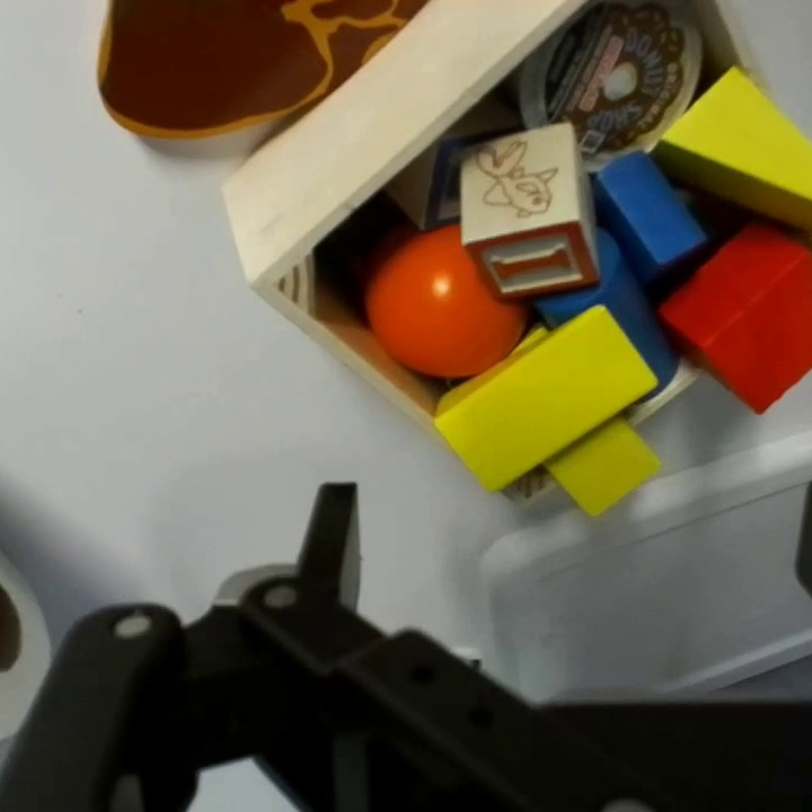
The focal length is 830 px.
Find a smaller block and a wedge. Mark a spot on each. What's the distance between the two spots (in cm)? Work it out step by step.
Smaller block: at (603, 466), depth ≈ 25.8 cm
Wedge: at (767, 157), depth ≈ 20.5 cm
Gap in the image plane ≈ 8.5 cm
Depth gap = 25.8 − 20.5 = 5.3 cm
Total distance = √(gap in the image plane² + depth gap²) = √(8.5² + 5.3²) = 10.0 cm
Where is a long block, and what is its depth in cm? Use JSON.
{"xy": [548, 396], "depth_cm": 23.4}
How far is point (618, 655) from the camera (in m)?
0.471
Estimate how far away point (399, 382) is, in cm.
23.9
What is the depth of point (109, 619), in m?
0.107
